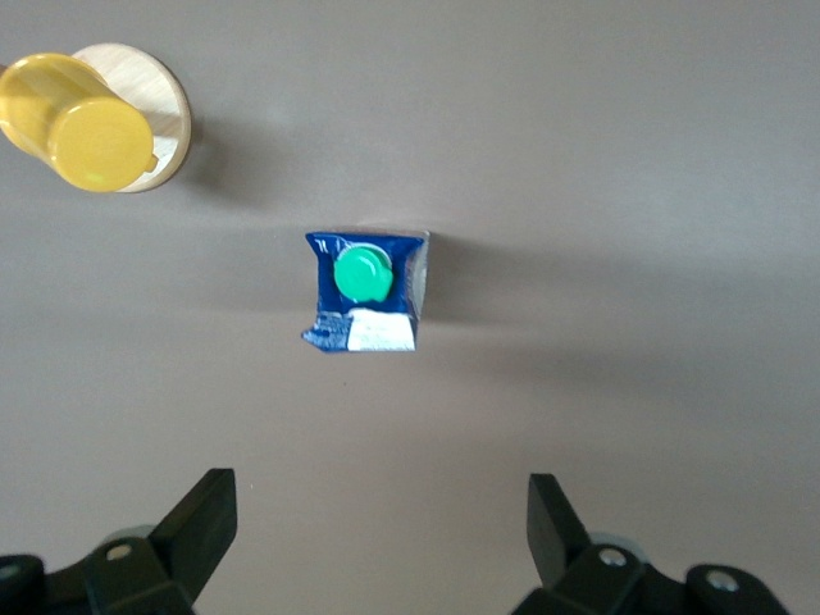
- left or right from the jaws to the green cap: Left.
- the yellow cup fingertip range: 12.4 inches.
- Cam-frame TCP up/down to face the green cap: Up.
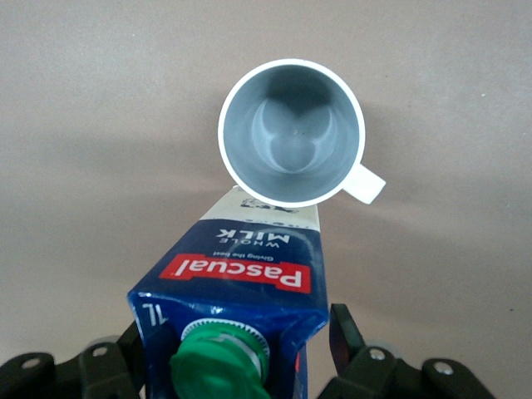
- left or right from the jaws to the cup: Right.
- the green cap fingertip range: 2.6 inches.
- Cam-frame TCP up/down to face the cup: Up.
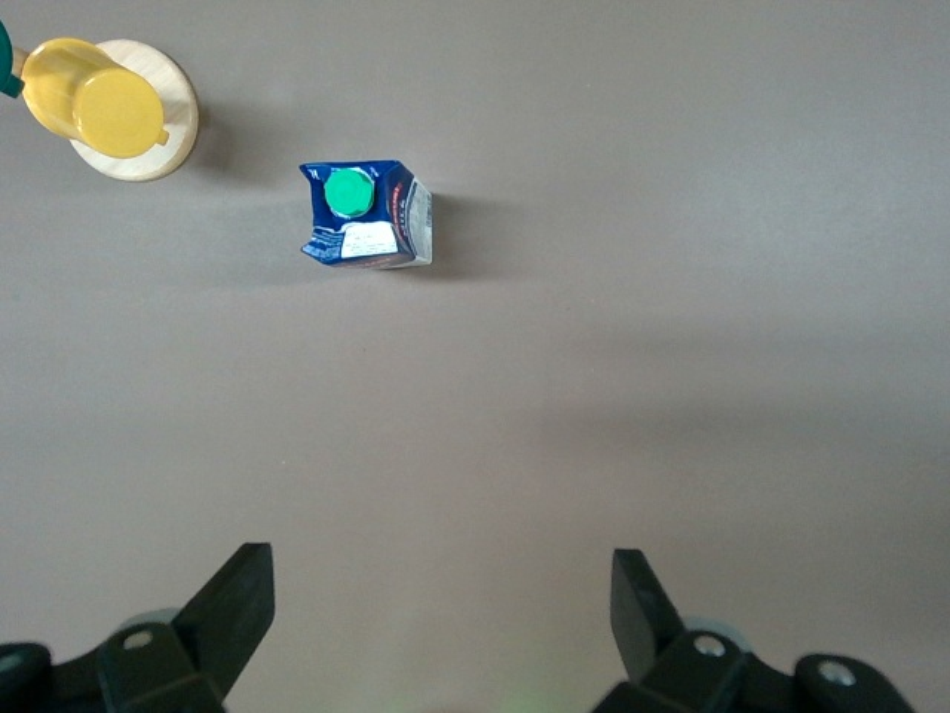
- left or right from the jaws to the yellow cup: Left.
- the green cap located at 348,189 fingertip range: 11.7 inches.
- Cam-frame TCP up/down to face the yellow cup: Up.
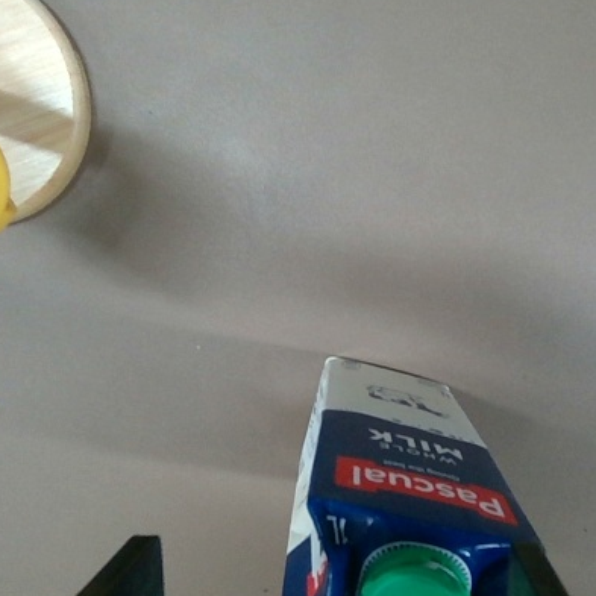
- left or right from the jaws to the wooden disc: Left.
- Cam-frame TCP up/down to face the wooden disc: Up.
